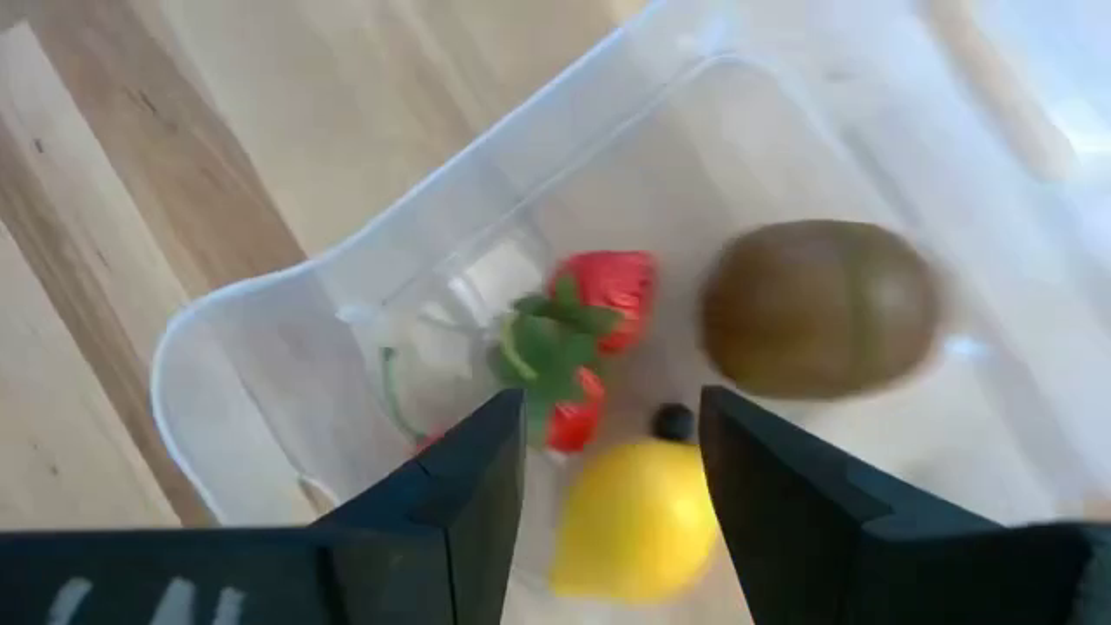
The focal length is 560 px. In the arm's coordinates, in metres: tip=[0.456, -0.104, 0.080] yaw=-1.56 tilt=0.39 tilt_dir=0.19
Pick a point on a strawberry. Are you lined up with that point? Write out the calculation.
Strawberry: pixel (598, 297)
Going straight down, the gripper lands at: (615, 373)
Error right in the image ≈ -0.005 m
Error up in the image ≈ 0.024 m
Image right, in the arm's axes = (cos(yaw), sin(yaw)) = (cos(-1.56), sin(-1.56)) = (0.011, -1.000)
Image up, in the arm's axes = (-sin(yaw), cos(yaw)) = (1.000, 0.011)
Move = error right × image right + error up × image up = -0.005 × (0.011, -1.000) + 0.024 × (1.000, 0.011) = (0.024, 0.005) m
Target = tip + move = (0.456, -0.104) + (0.024, 0.005) = (0.480, -0.099) m
Distance to move = √(0.024² + 0.005²) = 0.025 m
Lined up (within 0.02 m)? 0.025 ≥ 0.02, so no
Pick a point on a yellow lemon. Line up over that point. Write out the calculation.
Yellow lemon: pixel (641, 518)
Going straight down, the gripper lands at: (615, 373)
Error right in the image ≈ 0.008 m
Error up in the image ≈ -0.036 m
Image right, in the arm's axes = (cos(yaw), sin(yaw)) = (cos(-1.56), sin(-1.56)) = (0.011, -1.000)
Image up, in the arm's axes = (-sin(yaw), cos(yaw)) = (1.000, 0.011)
Move = error right × image right + error up × image up = 0.008 × (0.011, -1.000) + (-0.036) × (1.000, 0.011) = (-0.036, -0.008) m
Target = tip + move = (0.456, -0.104) + (-0.036, -0.008) = (0.420, -0.112) m
Distance to move = √((-0.036)² + (-0.008)²) = 0.037 m
Lined up to begin with (within 0.02 m)? 0.037 ≥ 0.02, so no
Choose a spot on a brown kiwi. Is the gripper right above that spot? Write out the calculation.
Brown kiwi: pixel (818, 311)
Going straight down, the gripper lands at: (615, 373)
Error right in the image ≈ 0.051 m
Error up in the image ≈ 0.020 m
Image right, in the arm's axes = (cos(yaw), sin(yaw)) = (cos(-1.56), sin(-1.56)) = (0.011, -1.000)
Image up, in the arm's axes = (-sin(yaw), cos(yaw)) = (1.000, 0.011)
Move = error right × image right + error up × image up = 0.051 × (0.011, -1.000) + 0.020 × (1.000, 0.011) = (0.021, -0.051) m
Target = tip + move = (0.456, -0.104) + (0.021, -0.051) = (0.477, -0.155) m
Distance to move = √(0.021² + (-0.051)²) = 0.055 m
Lined up (within 0.02 m)? 0.055 ≥ 0.02, so no
